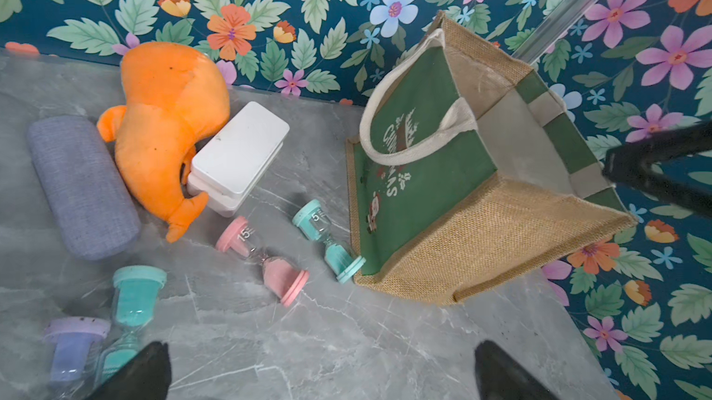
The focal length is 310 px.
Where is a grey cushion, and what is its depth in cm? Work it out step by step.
Position in the image: (89, 200)
Edge pixels: (56, 116), (111, 255)
Apparent size = √((111 - 56)² + (255 - 116)²) = 149 px
True size ≈ 15.3 cm
Distance from the camera = focal length × true size / apparent size = 310 × 15.3 / 149 = 31.8 cm
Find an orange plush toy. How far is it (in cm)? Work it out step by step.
Position in the image: (176, 110)
Edge pixels: (141, 204), (182, 45)
Apparent size = √((182 - 141)² + (204 - 45)²) = 164 px
True size ≈ 17.8 cm
Distance from the camera = focal length × true size / apparent size = 310 × 17.8 / 164 = 33.6 cm
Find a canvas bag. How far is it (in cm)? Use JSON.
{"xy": [479, 191], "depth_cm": 26.5}
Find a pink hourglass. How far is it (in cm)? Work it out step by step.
Position in the image: (284, 279)
Edge pixels: (226, 229), (299, 291)
Apparent size = √((299 - 226)² + (291 - 229)²) = 96 px
True size ≈ 10.0 cm
Distance from the camera = focal length × true size / apparent size = 310 × 10.0 / 96 = 32.3 cm
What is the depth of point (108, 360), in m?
0.247
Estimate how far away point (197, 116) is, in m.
0.363
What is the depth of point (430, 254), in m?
0.338
